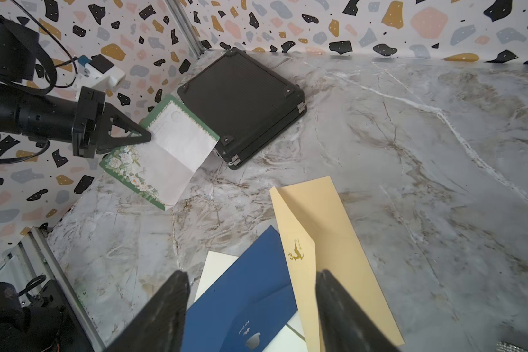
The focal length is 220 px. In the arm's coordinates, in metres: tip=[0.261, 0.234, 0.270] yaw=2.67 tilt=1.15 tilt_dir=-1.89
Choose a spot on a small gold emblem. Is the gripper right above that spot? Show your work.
Small gold emblem: at (296, 250)
Spot straight below the gripper: (317, 320)
Error right in the picture ≈ -0.011 m
Error up in the picture ≈ 0.073 m
Picture right, in the arm's axes = (cos(yaw), sin(yaw)) = (cos(2.67), sin(2.67)) = (-0.891, 0.454)
Picture up, in the arm's axes = (-sin(yaw), cos(yaw)) = (-0.454, -0.891)
Move = error right × picture right + error up × picture up = -0.011 × (-0.891, 0.454) + 0.073 × (-0.454, -0.891) = (-0.023, -0.070) m
Goal = tip + move = (0.261, 0.234) + (-0.023, -0.070) = (0.238, 0.164) m
Distance to move = √((-0.023)² + (-0.070)²) = 0.074 m
Lined up (within 0.02 m)? 0.074 ≥ 0.02, so no
